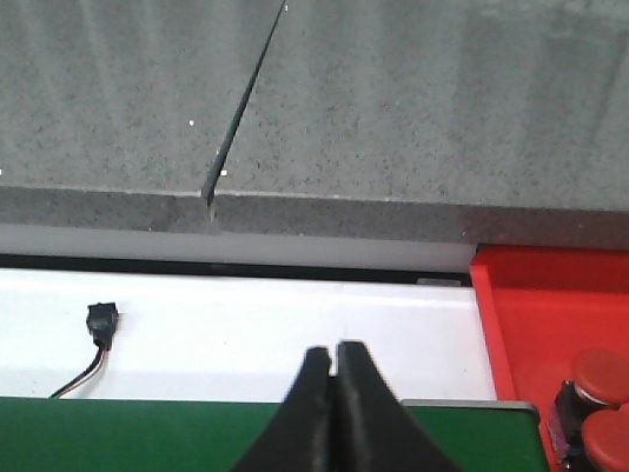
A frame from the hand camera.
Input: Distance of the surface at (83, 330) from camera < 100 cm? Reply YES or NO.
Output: YES.
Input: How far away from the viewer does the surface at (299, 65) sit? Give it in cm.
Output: 62.9 cm.
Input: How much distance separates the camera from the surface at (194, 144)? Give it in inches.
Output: 19.7 in.
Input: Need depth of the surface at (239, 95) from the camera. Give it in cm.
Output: 57.0 cm.
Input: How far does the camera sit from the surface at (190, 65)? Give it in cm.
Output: 62.3 cm.
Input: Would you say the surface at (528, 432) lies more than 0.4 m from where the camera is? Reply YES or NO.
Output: NO.
